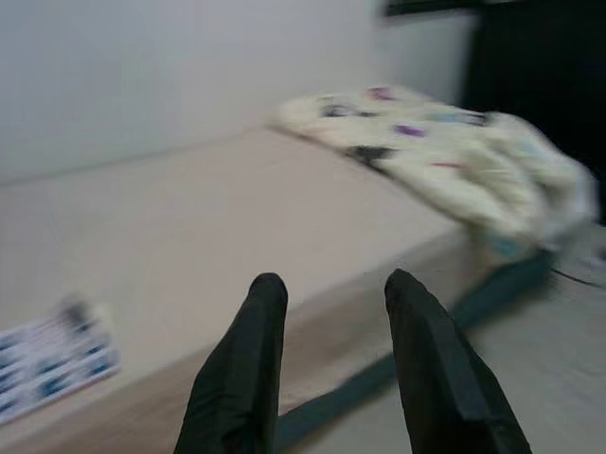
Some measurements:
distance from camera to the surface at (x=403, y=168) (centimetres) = 96.3
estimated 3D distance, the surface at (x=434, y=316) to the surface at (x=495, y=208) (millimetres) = 823
